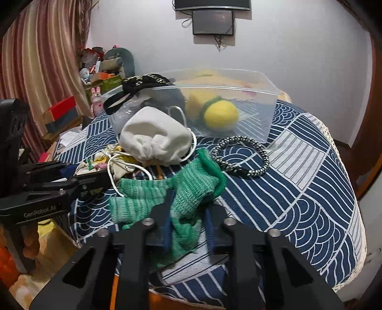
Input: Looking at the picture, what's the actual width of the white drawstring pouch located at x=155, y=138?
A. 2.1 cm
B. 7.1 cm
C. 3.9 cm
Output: B
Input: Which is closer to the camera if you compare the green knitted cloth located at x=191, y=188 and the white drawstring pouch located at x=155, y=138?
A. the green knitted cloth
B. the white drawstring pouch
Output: A
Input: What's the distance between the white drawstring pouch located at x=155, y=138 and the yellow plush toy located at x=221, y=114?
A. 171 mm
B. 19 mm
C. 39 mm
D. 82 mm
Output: D
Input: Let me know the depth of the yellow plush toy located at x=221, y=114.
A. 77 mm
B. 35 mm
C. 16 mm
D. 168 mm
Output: D
